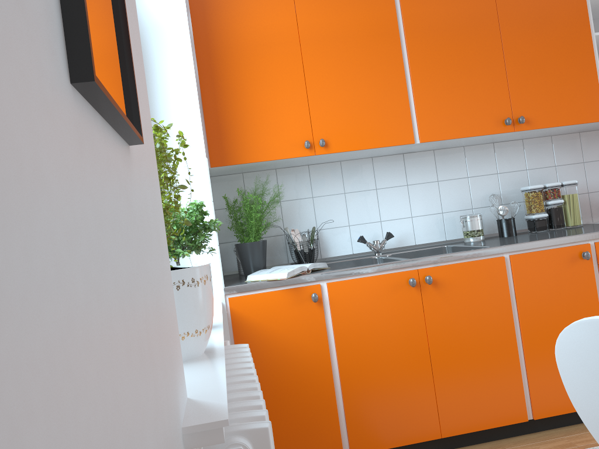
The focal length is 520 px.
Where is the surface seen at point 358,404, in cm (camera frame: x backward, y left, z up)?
(-223, -32, -80)

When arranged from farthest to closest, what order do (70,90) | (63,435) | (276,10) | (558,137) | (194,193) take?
1. (558,137)
2. (276,10)
3. (194,193)
4. (70,90)
5. (63,435)

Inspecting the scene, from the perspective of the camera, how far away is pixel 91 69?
1.20 feet

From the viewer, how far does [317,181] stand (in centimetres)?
293

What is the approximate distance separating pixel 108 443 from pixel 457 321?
217cm

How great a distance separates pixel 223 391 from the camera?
90 cm

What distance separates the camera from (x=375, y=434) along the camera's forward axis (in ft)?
7.31

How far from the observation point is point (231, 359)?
1.44 metres

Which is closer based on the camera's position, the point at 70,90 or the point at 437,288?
the point at 70,90

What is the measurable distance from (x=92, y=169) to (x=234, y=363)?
1120 mm

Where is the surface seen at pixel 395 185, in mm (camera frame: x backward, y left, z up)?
(-2983, -643, 191)

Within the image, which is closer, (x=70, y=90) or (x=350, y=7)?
(x=70, y=90)

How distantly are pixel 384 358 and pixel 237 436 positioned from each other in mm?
1443

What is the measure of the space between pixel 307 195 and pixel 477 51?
1.16 m

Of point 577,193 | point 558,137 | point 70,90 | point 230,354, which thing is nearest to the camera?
point 70,90

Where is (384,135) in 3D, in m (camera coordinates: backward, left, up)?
(-2.61, -0.50, 0.42)

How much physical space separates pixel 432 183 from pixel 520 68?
0.75 metres

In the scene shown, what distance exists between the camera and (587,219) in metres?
3.13

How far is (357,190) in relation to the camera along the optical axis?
2952mm

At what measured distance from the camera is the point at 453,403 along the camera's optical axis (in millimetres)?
2278

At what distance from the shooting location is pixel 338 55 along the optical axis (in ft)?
8.52

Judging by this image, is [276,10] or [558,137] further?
[558,137]

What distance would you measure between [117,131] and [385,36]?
237cm
